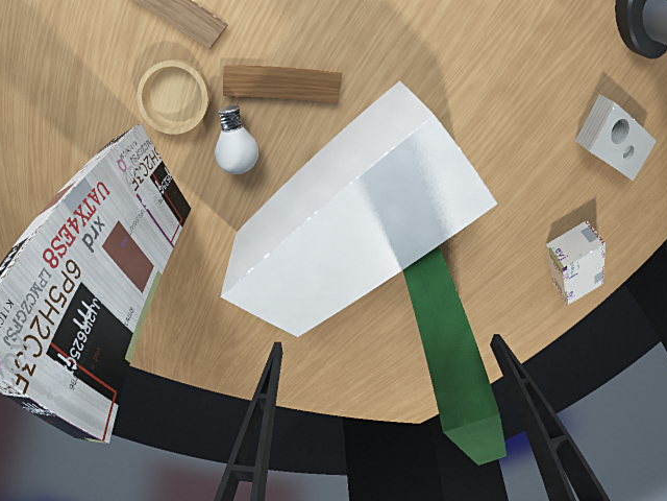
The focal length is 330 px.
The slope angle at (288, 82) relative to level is 0 degrees.
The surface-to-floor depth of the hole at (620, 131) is 0.8 in.
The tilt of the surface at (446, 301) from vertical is 0 degrees.
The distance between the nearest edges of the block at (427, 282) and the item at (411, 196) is 0.3 in.
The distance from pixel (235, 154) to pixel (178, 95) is 2.9 in.
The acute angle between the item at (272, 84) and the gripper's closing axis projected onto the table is 8 degrees.
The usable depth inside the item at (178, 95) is 0.5 in.
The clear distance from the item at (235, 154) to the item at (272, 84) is 0.3 in.
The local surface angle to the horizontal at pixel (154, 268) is 90 degrees.
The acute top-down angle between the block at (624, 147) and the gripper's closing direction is 15 degrees.
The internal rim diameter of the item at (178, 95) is 2.1 in.
